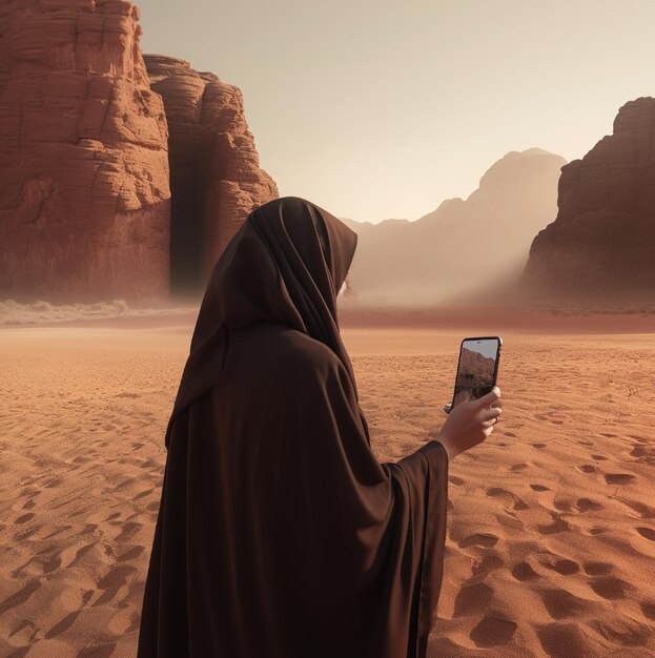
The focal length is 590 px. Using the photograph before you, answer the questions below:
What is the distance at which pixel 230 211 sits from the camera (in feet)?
113

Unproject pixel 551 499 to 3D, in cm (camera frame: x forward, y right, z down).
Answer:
(383, 146, 112)

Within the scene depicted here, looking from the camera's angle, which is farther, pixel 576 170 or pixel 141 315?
pixel 576 170

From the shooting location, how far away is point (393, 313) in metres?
35.4

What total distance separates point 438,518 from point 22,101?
36123 millimetres

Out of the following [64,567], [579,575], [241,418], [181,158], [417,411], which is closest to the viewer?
[241,418]

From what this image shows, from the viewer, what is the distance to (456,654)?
2361 mm

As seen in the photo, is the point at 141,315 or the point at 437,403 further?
the point at 141,315

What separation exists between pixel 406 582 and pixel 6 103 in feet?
121

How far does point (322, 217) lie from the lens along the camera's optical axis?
5.62 feet

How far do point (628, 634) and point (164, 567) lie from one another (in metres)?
1.95

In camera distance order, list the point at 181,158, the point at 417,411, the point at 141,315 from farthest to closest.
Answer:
the point at 181,158
the point at 141,315
the point at 417,411

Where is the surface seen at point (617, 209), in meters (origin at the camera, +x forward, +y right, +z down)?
(44.12, 21.81, -8.97)

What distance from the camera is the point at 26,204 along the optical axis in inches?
1220

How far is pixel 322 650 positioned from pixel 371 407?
222 inches

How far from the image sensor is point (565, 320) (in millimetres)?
29203

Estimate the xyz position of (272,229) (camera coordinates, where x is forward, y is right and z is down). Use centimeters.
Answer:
(164, -15, -28)

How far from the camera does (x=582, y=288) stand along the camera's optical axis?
4234cm

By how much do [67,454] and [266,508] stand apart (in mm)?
4946

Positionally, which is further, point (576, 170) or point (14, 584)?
point (576, 170)

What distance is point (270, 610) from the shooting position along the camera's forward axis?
1533 mm

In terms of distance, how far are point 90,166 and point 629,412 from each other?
30511 mm

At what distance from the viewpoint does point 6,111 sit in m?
31.4
